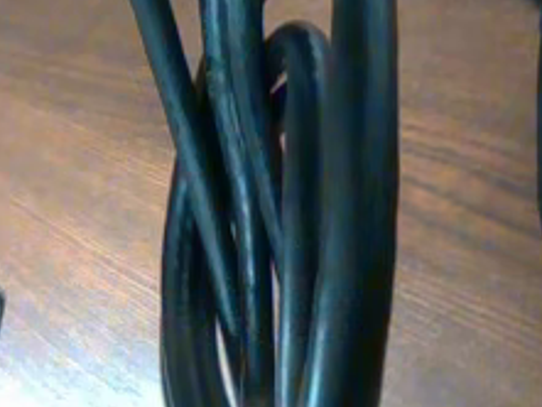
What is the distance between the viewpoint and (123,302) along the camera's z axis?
0.37 metres

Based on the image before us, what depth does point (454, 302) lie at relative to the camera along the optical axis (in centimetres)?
26.3

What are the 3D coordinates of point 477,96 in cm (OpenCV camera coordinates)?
(7.4, -3.9, 28.1)

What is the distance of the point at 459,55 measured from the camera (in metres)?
0.29

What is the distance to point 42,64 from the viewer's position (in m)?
0.49

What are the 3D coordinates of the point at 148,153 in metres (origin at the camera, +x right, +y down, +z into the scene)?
(-0.059, -0.025, 0.395)

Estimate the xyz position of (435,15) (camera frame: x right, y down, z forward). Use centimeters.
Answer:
(6.5, -7.4, 30.4)

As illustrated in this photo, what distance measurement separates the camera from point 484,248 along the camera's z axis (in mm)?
262

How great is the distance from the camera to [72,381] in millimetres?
378

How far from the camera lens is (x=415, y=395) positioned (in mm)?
263

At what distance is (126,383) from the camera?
354 mm

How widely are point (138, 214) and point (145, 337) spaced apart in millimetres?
61

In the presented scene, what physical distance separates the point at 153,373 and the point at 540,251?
17.4 cm

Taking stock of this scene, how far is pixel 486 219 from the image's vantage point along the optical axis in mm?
265
